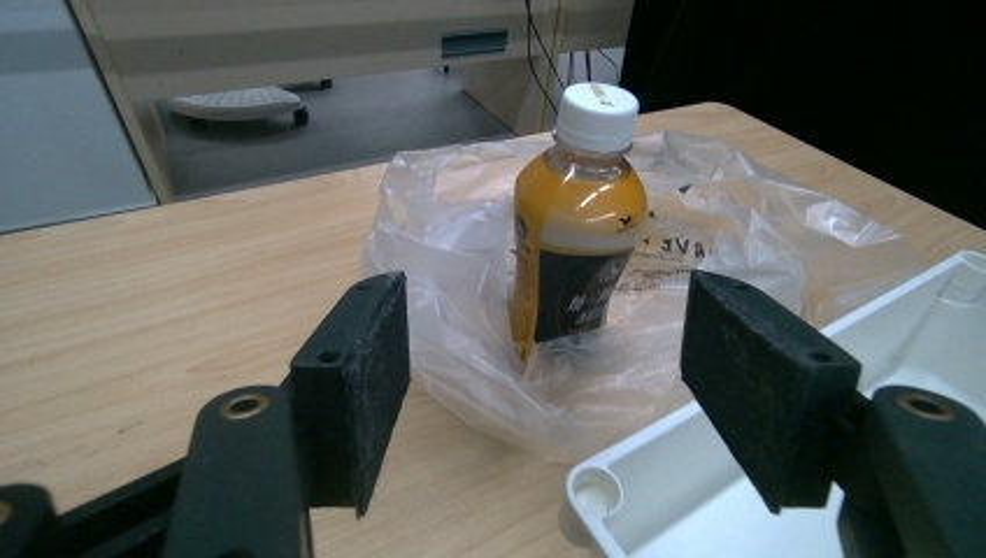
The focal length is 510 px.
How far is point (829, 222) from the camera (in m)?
0.32
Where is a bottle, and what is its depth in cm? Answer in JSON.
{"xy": [580, 194], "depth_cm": 19.7}
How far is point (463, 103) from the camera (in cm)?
200.5
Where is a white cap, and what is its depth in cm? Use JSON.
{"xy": [596, 110], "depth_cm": 18.3}
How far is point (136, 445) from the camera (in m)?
0.24
